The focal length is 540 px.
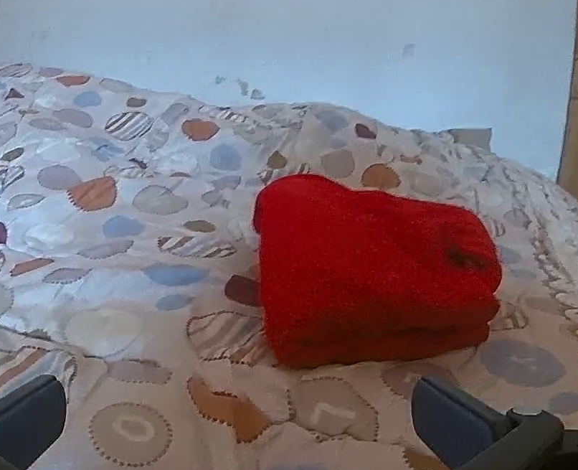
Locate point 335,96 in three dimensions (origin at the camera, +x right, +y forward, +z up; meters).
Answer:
(0.157, 1.731, 0.456)

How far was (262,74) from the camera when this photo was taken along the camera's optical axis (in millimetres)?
1718

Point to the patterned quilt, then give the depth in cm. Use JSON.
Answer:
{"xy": [125, 430], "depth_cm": 30.5}

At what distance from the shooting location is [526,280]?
60.7 centimetres

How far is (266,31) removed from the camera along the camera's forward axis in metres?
1.678

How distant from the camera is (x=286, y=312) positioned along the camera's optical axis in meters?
0.393

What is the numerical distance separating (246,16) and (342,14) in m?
0.315

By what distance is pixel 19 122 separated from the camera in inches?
29.77

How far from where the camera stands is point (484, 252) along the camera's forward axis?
469 millimetres

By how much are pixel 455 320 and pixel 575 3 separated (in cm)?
174.6

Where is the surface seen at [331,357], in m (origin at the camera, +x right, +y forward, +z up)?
(0.033, 0.397, -0.092)

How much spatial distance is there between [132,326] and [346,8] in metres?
1.514

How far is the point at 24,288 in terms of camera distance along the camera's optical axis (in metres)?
0.445

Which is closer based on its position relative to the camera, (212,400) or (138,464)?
(138,464)

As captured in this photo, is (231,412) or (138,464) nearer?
(138,464)

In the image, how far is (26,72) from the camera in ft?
3.083

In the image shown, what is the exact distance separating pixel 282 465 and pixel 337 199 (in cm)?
27.1

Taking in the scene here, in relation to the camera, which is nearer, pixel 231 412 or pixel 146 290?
pixel 231 412
